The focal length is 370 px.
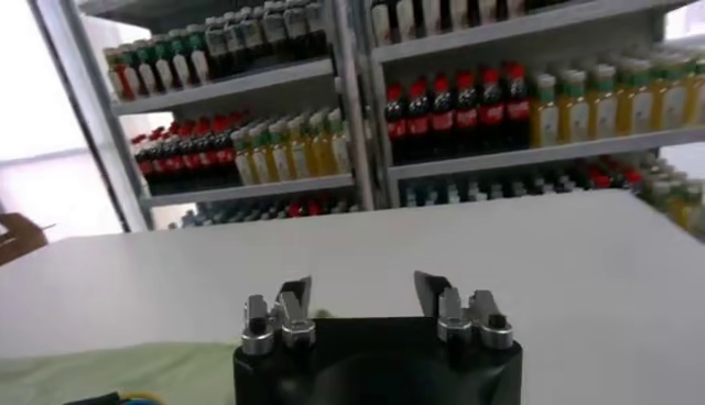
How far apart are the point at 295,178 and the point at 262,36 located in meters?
0.470

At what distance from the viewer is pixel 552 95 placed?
1006 mm

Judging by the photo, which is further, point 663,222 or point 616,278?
point 663,222

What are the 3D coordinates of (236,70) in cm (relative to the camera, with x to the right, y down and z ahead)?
(-40.7, -46.0, 123.0)

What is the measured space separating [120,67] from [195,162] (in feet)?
1.407

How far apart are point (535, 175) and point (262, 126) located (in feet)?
3.138

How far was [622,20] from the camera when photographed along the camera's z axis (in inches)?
46.50

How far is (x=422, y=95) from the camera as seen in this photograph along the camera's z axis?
1101mm

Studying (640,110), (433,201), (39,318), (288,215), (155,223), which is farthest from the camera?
(155,223)

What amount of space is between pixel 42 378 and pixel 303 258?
314 mm

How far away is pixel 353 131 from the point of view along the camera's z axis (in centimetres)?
104.6

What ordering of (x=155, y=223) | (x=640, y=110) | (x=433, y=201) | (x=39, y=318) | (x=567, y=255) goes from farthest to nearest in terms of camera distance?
(x=155, y=223), (x=433, y=201), (x=640, y=110), (x=39, y=318), (x=567, y=255)

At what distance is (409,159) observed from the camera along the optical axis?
116.7 cm

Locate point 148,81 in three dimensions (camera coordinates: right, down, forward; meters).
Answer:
(-0.745, -0.446, 1.295)

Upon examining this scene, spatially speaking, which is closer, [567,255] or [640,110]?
[567,255]

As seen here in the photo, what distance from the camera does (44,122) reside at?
221.0 cm

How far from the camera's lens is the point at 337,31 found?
961mm

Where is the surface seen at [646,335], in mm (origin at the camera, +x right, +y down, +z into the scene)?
(235, 104, 294)

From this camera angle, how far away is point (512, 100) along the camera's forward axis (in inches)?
40.58

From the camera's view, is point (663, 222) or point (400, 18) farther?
point (400, 18)

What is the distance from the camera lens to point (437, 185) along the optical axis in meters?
1.336

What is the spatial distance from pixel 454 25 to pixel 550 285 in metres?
0.893

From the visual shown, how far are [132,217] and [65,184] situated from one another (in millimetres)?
513
